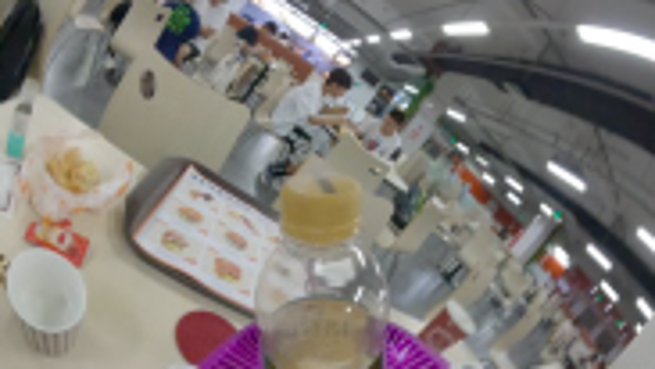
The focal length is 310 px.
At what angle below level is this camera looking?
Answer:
17°
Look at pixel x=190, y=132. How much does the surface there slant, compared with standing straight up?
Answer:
18°
